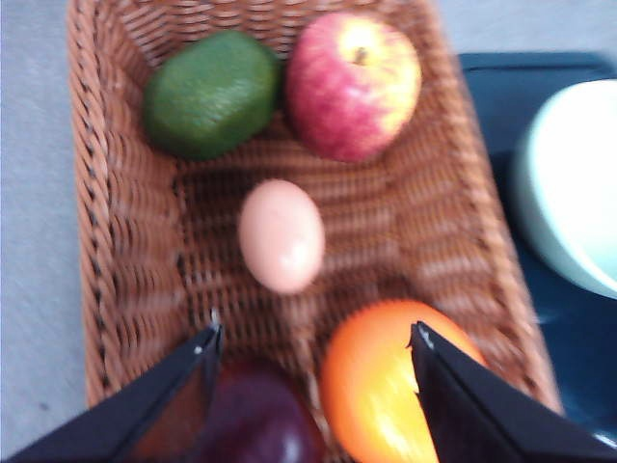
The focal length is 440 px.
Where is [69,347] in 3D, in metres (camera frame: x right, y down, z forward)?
(-0.130, 0.061, 0.229)

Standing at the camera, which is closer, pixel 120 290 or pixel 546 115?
pixel 120 290

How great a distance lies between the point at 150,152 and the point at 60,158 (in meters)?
0.06

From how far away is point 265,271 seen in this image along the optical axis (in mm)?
217

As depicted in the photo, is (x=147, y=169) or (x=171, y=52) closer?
(x=147, y=169)

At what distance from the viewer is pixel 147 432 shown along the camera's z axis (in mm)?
80

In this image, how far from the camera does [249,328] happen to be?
0.24m

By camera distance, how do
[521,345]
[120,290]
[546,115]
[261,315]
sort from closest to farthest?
[120,290] → [521,345] → [261,315] → [546,115]

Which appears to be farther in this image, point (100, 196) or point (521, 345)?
point (521, 345)

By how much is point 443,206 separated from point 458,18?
185mm

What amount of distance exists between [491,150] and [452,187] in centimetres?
9.4

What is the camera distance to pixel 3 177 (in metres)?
0.24

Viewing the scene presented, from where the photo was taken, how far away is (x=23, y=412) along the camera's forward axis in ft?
0.71

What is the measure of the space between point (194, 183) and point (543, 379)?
8.17 inches

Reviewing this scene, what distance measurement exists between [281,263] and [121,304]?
72mm

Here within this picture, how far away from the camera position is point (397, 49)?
0.23m

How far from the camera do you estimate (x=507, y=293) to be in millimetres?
217

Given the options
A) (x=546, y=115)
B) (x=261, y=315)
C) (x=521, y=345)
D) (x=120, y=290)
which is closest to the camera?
(x=120, y=290)

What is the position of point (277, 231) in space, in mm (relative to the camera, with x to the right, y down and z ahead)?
(-22, 1, 216)

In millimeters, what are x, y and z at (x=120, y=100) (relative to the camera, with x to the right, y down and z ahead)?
(-100, -65, 220)

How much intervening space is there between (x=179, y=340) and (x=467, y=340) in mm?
141

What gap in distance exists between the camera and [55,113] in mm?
260

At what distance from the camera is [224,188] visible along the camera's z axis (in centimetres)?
25.6
